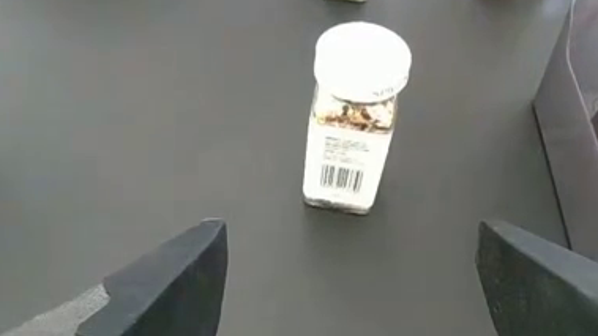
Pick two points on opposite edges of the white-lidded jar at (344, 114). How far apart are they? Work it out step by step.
Real size ≈ 4.1 cm
Edge pixels: (310, 108), (393, 123)
Apparent size = sqrt((393 - 310)^2 + (123 - 108)^2) = 84 px
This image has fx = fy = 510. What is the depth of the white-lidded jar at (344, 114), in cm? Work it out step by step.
Depth = focal length * real size / apparent size = 510 * 4.1 / 84 = 24.9 cm
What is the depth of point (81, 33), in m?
0.399
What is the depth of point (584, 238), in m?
0.293
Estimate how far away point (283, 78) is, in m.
0.381
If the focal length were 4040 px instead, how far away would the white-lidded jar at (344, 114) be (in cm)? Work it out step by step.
Depth = focal length * real size / apparent size = 4040 * 4.1 / 84 = 197.2 cm
